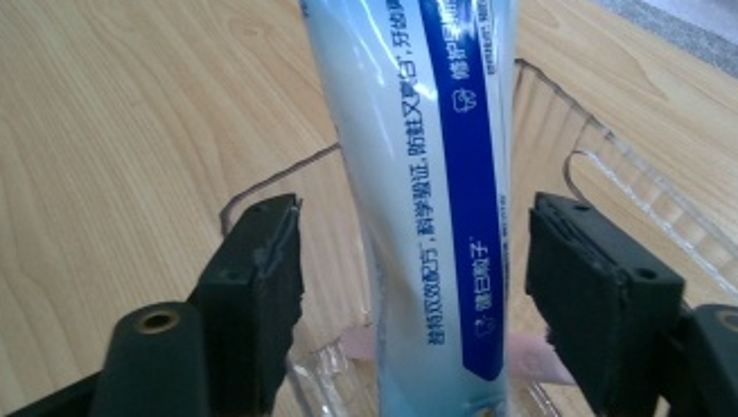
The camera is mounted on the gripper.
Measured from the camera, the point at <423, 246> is 9.3 cm away.
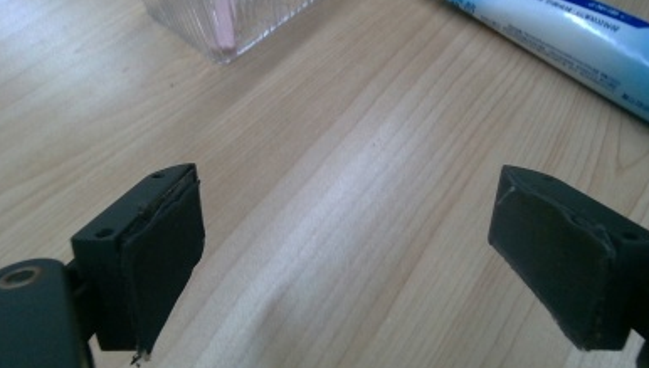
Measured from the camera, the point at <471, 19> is 23.4 cm away.
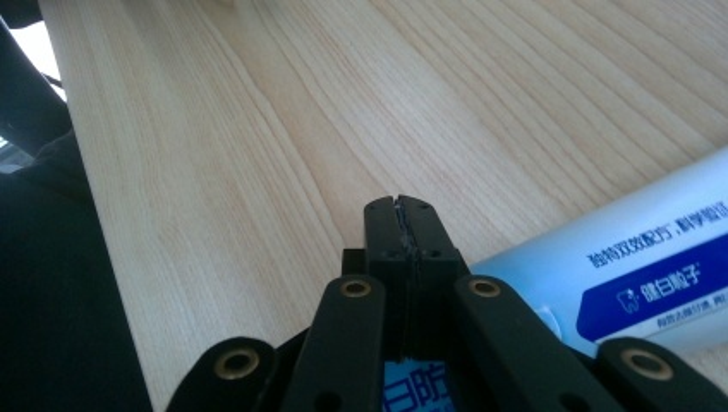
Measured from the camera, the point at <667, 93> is 13.5 cm away.
